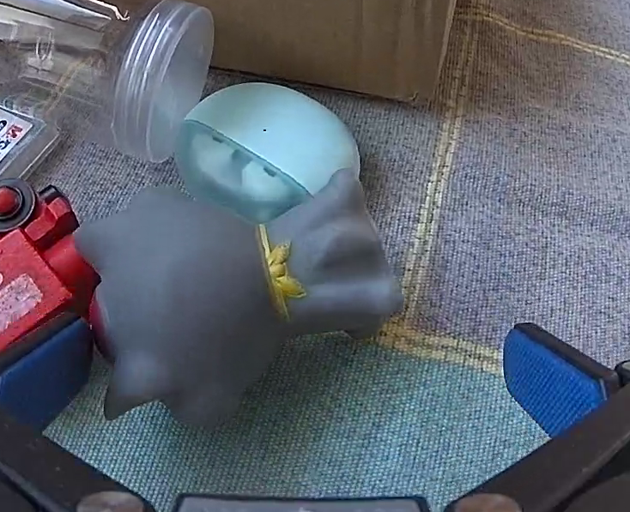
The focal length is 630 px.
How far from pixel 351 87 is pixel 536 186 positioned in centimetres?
7.3

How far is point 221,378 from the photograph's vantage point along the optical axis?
13.7 cm

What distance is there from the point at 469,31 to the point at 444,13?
7.7 centimetres

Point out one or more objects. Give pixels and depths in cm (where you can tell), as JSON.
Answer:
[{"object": "red toy train", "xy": [5, 287], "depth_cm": 15.4}, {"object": "clear jar", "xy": [65, 43]}, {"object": "pale blue dome toy", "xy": [271, 146], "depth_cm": 18.6}, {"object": "grey toy animal", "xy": [228, 300], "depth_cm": 13.6}, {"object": "blanket", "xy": [580, 120], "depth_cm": 22.5}]

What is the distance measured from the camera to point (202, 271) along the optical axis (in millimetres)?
136

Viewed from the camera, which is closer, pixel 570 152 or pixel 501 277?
pixel 501 277

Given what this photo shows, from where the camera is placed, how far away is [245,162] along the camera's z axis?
188 mm

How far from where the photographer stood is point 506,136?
0.22m

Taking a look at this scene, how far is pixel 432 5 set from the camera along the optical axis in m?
0.18

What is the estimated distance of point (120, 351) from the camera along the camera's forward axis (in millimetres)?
135

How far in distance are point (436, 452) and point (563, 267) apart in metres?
0.07

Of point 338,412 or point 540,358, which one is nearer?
point 540,358

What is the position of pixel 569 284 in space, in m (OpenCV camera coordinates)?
(0.080, 0.010, 0.190)

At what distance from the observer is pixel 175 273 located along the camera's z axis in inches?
5.34

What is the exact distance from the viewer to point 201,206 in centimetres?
15.1

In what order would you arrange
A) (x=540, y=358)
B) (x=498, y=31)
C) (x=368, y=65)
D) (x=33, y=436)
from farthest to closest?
(x=498, y=31)
(x=368, y=65)
(x=540, y=358)
(x=33, y=436)

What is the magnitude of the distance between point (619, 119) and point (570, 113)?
0.070 ft

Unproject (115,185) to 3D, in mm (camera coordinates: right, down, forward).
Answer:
(-67, -23, 206)
